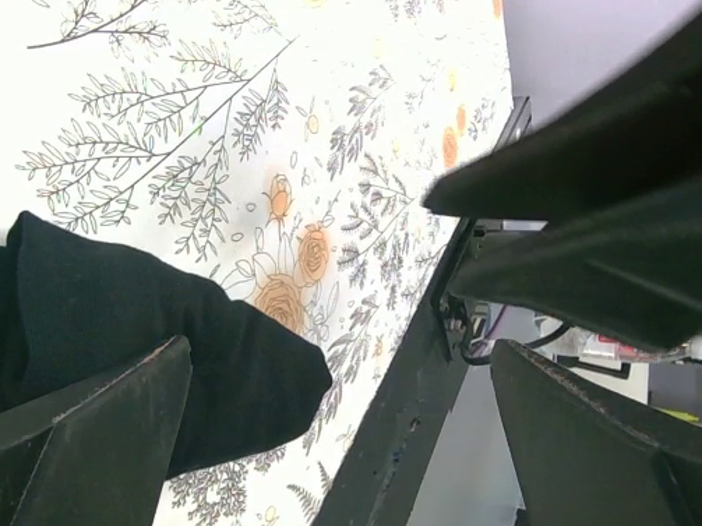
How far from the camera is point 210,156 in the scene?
0.211 meters

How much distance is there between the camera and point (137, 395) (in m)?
0.112

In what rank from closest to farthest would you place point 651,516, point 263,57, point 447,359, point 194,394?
point 651,516 < point 194,394 < point 263,57 < point 447,359

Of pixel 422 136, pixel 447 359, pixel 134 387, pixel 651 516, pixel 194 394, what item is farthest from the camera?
pixel 447 359

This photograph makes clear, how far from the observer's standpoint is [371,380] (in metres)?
0.340

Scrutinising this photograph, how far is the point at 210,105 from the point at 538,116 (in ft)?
1.933

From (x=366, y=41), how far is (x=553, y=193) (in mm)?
181

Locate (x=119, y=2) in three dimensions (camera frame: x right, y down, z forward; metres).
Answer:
(-0.073, -0.082, 0.173)

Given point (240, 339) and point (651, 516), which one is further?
point (240, 339)

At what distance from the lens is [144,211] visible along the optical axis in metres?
0.184

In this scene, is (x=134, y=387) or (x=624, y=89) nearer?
(x=134, y=387)

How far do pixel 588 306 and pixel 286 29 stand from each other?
17.7 cm

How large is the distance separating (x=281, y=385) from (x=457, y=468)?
1.274ft

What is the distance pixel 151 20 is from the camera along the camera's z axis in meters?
0.184

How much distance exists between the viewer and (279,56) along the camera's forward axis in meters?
0.248

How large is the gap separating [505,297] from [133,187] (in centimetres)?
12.4

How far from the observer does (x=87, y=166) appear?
0.165 m

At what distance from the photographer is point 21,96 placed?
147 millimetres

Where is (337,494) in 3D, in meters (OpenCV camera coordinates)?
(-0.008, 0.132, 0.305)

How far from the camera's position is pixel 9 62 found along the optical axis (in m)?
0.144

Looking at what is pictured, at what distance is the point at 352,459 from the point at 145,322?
21.1 cm

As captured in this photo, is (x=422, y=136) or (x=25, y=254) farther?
(x=422, y=136)

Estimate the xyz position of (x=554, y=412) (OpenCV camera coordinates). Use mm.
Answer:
(39, 29, 105)
